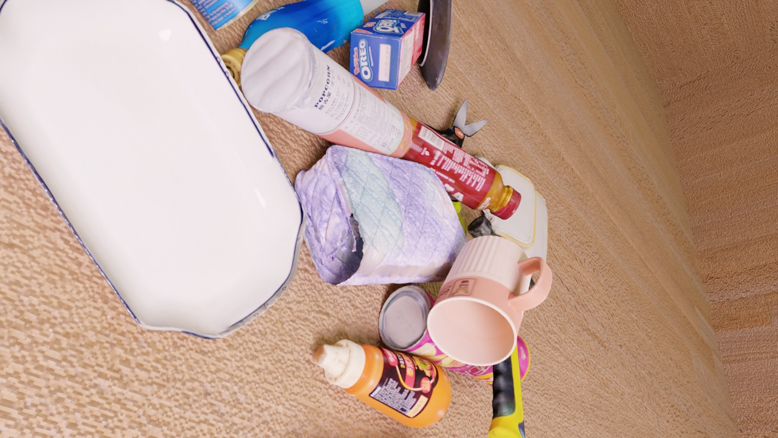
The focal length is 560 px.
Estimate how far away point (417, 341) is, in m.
0.600
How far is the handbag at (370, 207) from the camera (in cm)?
58.0
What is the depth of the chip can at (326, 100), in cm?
54.3
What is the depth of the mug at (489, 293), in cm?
53.7
